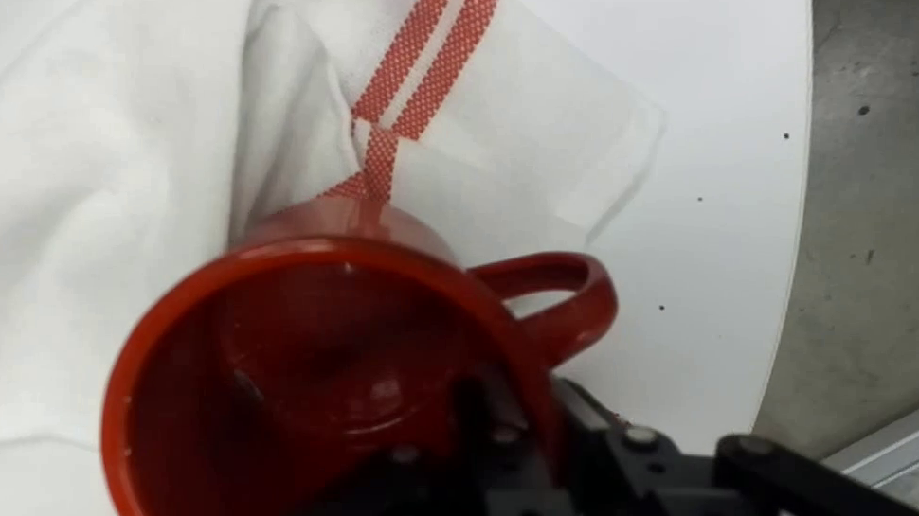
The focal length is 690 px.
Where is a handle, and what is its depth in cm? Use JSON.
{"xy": [564, 326], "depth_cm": 15.7}
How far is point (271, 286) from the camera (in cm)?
20.7
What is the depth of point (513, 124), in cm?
22.6
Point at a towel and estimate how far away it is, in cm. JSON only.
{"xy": [198, 106], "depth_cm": 19.2}
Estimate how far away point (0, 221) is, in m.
0.211
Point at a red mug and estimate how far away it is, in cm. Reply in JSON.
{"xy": [295, 359], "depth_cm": 21.3}
